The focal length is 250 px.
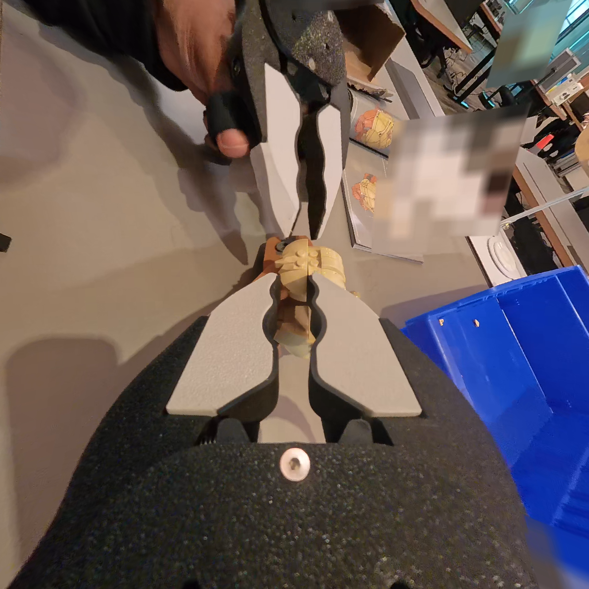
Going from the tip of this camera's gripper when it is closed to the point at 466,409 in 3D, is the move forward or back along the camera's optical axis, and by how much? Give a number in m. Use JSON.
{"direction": "back", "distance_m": 0.079}

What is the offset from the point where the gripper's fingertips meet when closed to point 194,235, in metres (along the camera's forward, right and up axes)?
(0.058, -0.082, 0.038)

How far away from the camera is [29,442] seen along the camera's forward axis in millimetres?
124

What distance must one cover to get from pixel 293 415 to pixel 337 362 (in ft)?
0.441

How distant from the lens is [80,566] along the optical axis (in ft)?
0.123

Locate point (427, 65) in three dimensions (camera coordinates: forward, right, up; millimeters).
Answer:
(2386, 1287, 2215)

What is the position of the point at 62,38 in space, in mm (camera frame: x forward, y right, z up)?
(206, -194, 214)

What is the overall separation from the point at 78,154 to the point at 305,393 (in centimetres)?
24.8

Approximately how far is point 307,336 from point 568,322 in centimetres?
42.3

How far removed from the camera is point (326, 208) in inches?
6.94

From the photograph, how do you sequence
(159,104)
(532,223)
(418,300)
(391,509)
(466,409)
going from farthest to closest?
(532,223)
(418,300)
(159,104)
(466,409)
(391,509)

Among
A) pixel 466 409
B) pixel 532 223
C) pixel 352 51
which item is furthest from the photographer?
pixel 532 223

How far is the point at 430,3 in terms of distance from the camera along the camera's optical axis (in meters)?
1.821

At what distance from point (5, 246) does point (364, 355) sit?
0.667 feet

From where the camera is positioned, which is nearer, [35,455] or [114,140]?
[35,455]

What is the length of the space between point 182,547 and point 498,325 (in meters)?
0.476

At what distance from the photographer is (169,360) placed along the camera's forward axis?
0.076 meters

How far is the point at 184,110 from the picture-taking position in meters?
0.241

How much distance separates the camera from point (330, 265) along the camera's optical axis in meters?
0.149

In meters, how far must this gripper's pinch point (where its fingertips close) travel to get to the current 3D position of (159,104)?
0.225

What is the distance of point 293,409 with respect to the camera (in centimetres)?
19.1

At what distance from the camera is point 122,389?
148mm

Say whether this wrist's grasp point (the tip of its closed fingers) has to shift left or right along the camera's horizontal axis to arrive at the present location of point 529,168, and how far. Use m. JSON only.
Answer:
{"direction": "right", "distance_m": 1.378}

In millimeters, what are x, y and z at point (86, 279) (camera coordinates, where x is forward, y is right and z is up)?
(158, -133, 10)

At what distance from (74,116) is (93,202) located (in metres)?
0.077

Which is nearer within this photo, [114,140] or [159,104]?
[114,140]

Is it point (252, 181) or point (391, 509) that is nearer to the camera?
point (391, 509)
